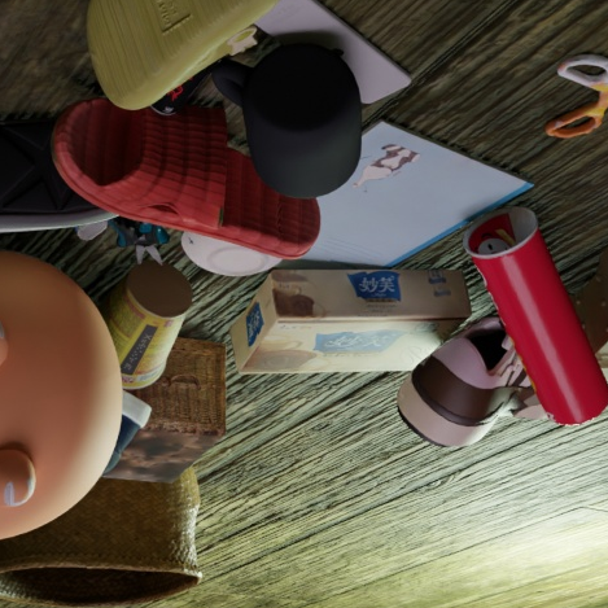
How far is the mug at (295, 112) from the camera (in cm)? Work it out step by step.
Edge pixels: (293, 43), (293, 198)
Actual span parallel to the image plane ≈ 11.3 cm
Apparent span = 198 - 43 = 155 px
Focal length ≈ 1190 px
Depth = focal length * actual span / apparent span = 1190 * 11.3 / 155 = 86.8 cm
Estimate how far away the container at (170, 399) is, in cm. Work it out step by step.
Edge pixels: (202, 339), (154, 482)
Actual span parallel to the image plane ≈ 17.4 cm
Apparent span = sqrt((202 - 154)^2 + (482 - 339)^2) = 151 px
Depth = focal length * actual span / apparent span = 1190 * 17.4 / 151 = 137.1 cm
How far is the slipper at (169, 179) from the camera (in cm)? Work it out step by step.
Edge pixels: (52, 133), (318, 205)
Actual span parallel to the image plane ≈ 21.3 cm
Apparent span = sqrt((318 - 52)^2 + (205 - 133)^2) = 276 px
Depth = focal length * actual span / apparent span = 1190 * 21.3 / 276 = 91.8 cm
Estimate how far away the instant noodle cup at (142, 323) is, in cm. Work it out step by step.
Edge pixels: (171, 265), (122, 387)
Actual span parallel to the image plane ≈ 13.0 cm
Apparent span = sqrt((171 - 122)^2 + (387 - 265)^2) = 131 px
Depth = focal length * actual span / apparent span = 1190 * 13.0 / 131 = 118.1 cm
